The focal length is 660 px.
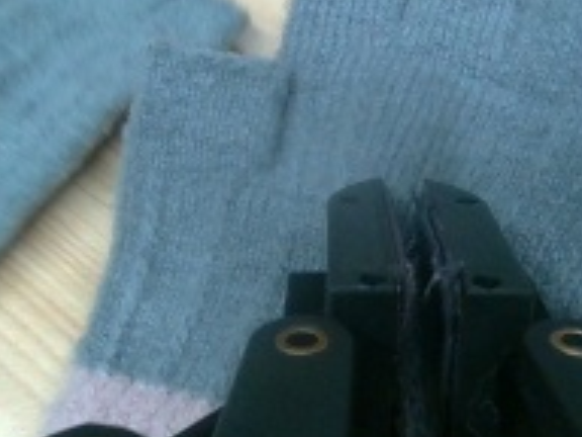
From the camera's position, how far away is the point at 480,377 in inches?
2.96

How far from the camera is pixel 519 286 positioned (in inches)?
2.87

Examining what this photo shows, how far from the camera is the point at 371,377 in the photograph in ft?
0.250

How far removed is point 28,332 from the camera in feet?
0.493

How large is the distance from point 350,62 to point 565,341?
6.4 cm

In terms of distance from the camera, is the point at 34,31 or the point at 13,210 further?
the point at 34,31

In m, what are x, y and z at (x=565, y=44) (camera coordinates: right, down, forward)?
(0.042, -0.027, 0.097)

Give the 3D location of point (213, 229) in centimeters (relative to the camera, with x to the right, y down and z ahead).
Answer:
(-1.3, 0.2, 11.5)

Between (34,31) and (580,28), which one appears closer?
(580,28)

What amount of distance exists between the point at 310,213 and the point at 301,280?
1.08 inches

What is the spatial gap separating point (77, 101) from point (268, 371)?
0.375 feet

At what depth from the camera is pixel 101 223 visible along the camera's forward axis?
0.527ft

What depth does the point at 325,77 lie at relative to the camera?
0.116 metres

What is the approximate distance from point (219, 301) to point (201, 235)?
0.012 m

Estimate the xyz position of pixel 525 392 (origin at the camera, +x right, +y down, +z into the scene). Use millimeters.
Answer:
(25, 18, 68)

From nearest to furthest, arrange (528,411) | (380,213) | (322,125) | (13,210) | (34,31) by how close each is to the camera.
(528,411) → (380,213) → (322,125) → (13,210) → (34,31)

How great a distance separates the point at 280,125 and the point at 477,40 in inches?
1.42

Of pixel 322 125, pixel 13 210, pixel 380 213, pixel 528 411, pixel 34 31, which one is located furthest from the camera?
pixel 34 31

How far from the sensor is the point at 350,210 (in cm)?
9.4

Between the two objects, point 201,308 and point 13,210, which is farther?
point 13,210

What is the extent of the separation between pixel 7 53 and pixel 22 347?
0.075 m

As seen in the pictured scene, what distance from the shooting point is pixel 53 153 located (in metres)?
0.155

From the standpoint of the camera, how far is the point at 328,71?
0.117 m
